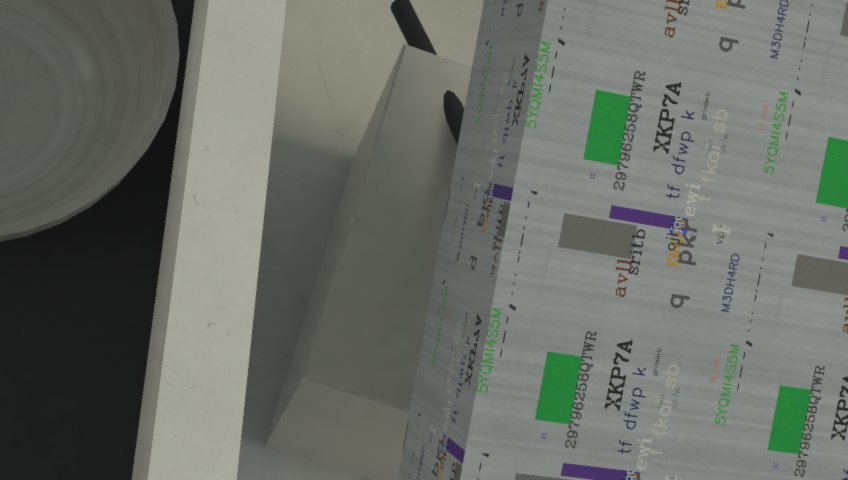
1. Is point 249,96 more than 100 millimeters from where the picture was taken? Write 1 for yes and 0 for no.
1
2. ok so point 570,24 and point 381,349, which one is further away from the camera in this shot
That would be point 381,349.
3. Which of point 107,15 or point 808,383 is the shorter distance from the camera?
That would be point 808,383.
4. Determine the distance from point 808,383 to point 358,418.
138 millimeters
5. From the camera's point of view, is point 540,361 more than 200 millimeters away? Write 1 for yes and 0 for no.
1
6. is point 358,418 further away than 250 millimeters from cam
Write 1 for yes and 0 for no.
1
